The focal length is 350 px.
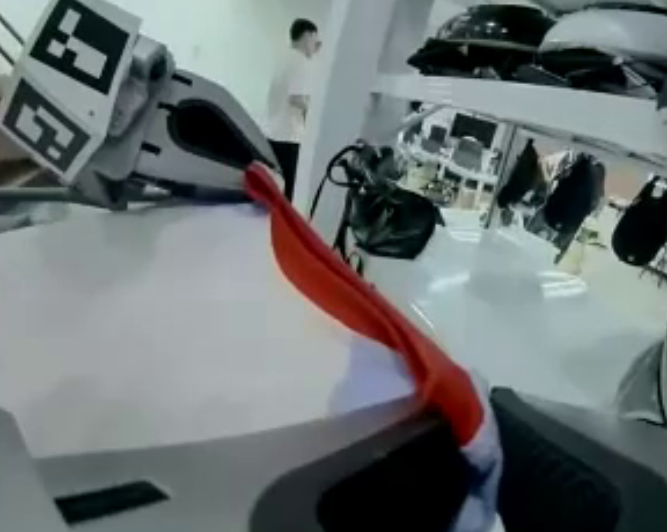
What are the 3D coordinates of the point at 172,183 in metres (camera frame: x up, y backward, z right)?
(0.053, -0.253, -0.114)

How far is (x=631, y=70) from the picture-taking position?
0.30 m

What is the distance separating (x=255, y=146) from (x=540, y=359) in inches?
21.80

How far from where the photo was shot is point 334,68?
91.7cm

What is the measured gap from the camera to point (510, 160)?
112.4 centimetres

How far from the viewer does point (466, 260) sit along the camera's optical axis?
0.92 m

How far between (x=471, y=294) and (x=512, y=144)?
2.362 ft

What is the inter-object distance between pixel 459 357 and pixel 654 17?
2.100 feet

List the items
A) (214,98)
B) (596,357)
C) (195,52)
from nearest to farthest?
1. (214,98)
2. (596,357)
3. (195,52)

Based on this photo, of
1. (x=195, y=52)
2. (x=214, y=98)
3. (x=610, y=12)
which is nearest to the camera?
(x=214, y=98)

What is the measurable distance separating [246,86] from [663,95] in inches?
182.69

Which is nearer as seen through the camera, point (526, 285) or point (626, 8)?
point (626, 8)

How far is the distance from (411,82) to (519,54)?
0.24m

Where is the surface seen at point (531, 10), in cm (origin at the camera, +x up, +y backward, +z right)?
(56.3, -55.3, 38.0)

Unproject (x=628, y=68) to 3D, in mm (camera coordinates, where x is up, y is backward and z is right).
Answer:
(268, -303, 370)

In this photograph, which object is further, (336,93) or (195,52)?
(195,52)

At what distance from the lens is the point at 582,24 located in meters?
0.36

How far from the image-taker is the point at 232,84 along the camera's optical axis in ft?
13.48

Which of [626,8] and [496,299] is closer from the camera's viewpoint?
[626,8]

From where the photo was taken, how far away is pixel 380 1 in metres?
0.83

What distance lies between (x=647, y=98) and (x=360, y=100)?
2.568ft

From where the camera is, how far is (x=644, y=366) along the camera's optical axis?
361 millimetres

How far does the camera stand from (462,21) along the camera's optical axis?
587 mm
